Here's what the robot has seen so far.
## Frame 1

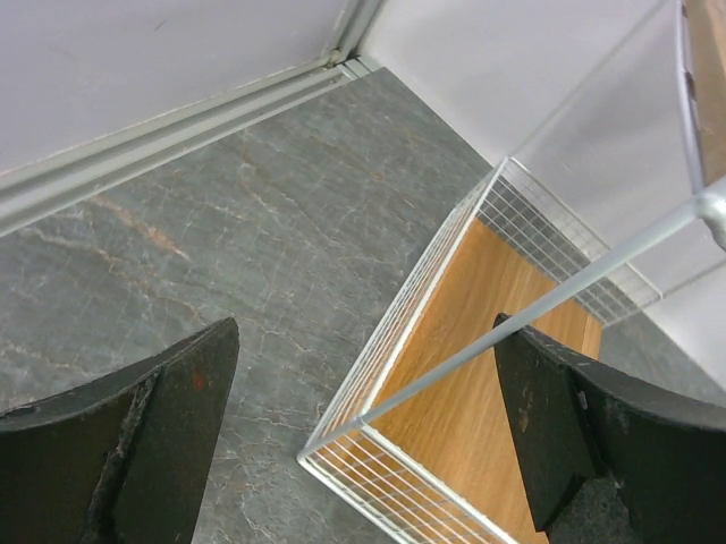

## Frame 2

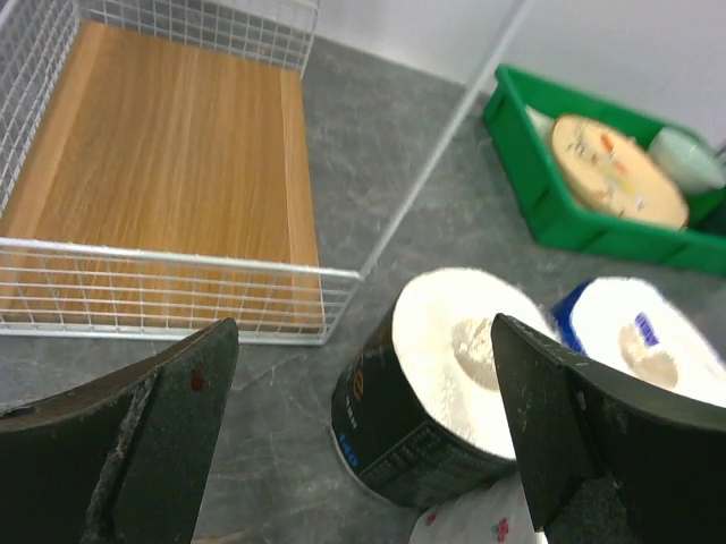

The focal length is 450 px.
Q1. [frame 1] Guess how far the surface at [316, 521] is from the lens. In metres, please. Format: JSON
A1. {"estimate_m": 0.244}

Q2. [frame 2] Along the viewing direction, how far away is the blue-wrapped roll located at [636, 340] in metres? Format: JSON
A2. {"estimate_m": 0.245}

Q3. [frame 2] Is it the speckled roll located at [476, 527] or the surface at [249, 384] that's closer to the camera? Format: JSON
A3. {"estimate": "speckled roll located at [476, 527]"}

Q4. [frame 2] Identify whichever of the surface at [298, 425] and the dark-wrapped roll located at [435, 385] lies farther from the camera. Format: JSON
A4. {"estimate": "surface at [298, 425]"}

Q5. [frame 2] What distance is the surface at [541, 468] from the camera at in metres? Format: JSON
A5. {"estimate_m": 0.108}

